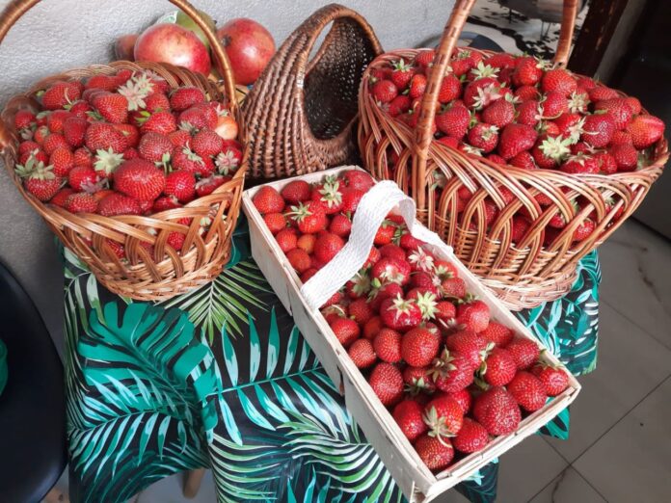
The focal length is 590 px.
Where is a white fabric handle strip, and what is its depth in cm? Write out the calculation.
Location: (364, 240)
Edge pixels: (307, 304), (407, 196)
Span in pixels = sqrt((407 - 307)^2 + (304 - 196)^2) = 147 px
True span ≈ 13.5 cm
Distance from the camera = focal length * true span / span in pixels = 590 * 13.5 / 147 = 54.2 cm
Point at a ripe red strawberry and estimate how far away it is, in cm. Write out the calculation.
Location: (139, 179)
Edge pixels: (114, 173), (165, 185)
Span in pixels = sqrt((165 - 114)^2 + (185 - 173)^2) = 52 px
True span ≈ 4.9 cm
Distance from the camera = focal length * true span / span in pixels = 590 * 4.9 / 52 = 55.6 cm
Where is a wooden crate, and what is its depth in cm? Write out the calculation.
Location: (358, 383)
Edge pixels: (242, 201), (488, 462)
Span in pixels = sqrt((488 - 242)^2 + (462 - 201)^2) = 359 px
True span ≈ 31.2 cm
Distance from the camera = focal length * true span / span in pixels = 590 * 31.2 / 359 = 51.3 cm
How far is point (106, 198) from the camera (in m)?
0.55
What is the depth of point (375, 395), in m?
0.50
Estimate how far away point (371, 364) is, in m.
0.54
